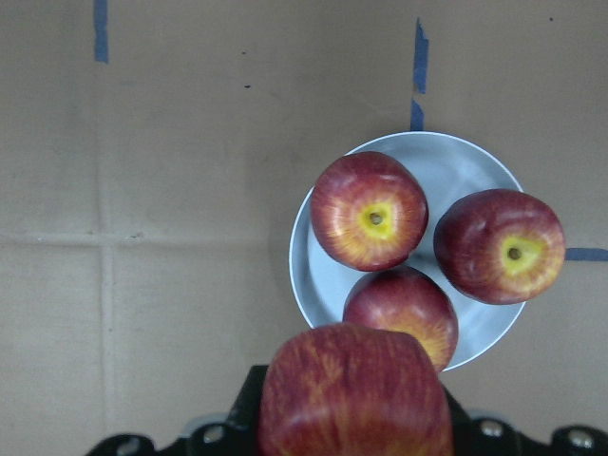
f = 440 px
### will need to grip the apple at pixel (368, 201), how wide is it
I need it in millimetres. No need to be exact.
That'd be about 74 mm.

